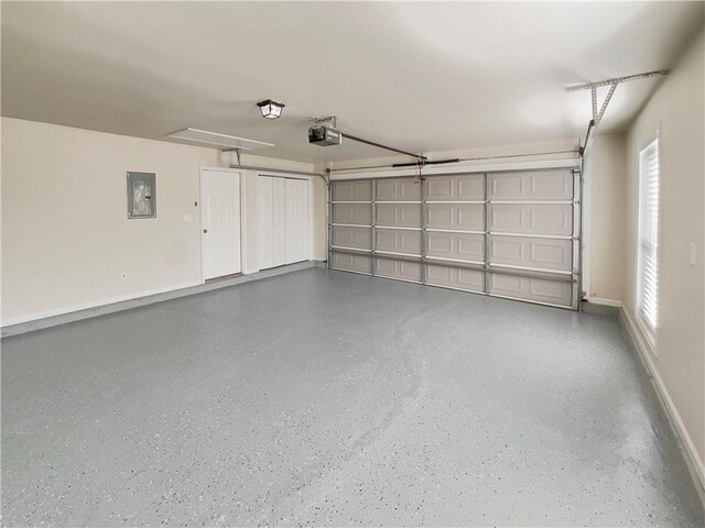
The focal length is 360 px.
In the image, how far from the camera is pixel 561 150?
16.6 feet

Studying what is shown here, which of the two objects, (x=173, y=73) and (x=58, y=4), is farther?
(x=173, y=73)

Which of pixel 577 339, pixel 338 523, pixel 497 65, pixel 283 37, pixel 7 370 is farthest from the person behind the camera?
pixel 577 339

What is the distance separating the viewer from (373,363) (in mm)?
3203

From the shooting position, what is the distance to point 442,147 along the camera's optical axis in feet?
19.1

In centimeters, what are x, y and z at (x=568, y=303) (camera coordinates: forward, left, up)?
(504, -299, -54)

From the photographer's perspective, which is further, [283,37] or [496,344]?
[496,344]

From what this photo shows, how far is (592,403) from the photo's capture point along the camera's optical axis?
2.52 meters

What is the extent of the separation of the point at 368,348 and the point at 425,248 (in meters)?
3.29

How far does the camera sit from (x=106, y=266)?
4.74 meters

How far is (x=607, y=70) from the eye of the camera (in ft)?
8.48

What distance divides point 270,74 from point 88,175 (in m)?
3.24

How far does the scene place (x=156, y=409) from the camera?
2.46 meters

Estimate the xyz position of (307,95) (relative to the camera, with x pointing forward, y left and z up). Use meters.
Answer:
(3.15, 0.39, 1.46)

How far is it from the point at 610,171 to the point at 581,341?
2.36 m

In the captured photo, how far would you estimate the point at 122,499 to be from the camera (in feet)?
5.53

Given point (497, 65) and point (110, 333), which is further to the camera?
point (110, 333)

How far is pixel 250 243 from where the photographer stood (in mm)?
6770

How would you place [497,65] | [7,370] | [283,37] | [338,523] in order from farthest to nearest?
[7,370] → [497,65] → [283,37] → [338,523]

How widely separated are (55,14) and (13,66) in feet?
3.43

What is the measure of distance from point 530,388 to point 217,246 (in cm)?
520

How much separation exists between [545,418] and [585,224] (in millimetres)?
3484

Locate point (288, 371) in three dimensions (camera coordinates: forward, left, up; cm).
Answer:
(304, 54, -90)
